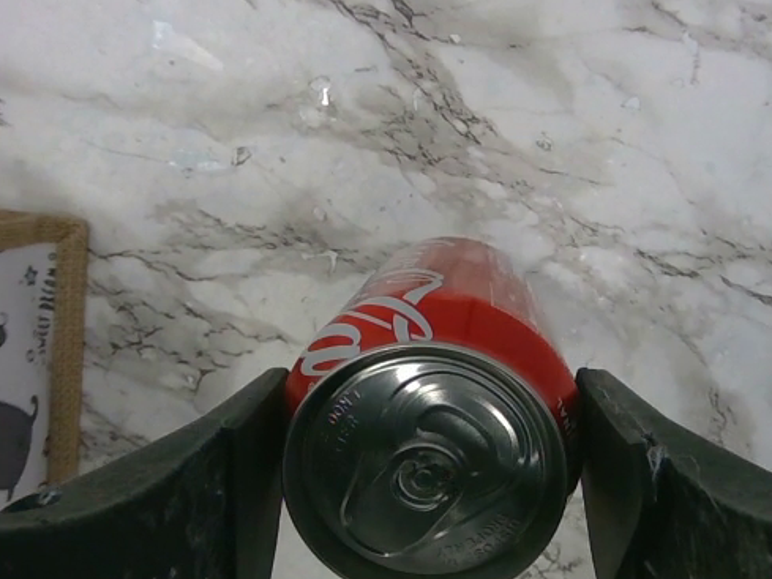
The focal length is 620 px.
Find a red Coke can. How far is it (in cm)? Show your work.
Location: (433, 466)
Opposite edges: (292, 420), (573, 420)
Apparent span = 573 − 292 = 281 px
Physical span ≈ 5.5 cm
Depth = focal length × physical span ÷ apparent span = 620 × 5.5 ÷ 281 = 12.1 cm
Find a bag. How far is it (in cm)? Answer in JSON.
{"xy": [22, 261], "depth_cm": 25.2}
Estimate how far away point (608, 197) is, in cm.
27.1
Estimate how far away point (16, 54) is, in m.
0.259
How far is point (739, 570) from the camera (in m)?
0.063
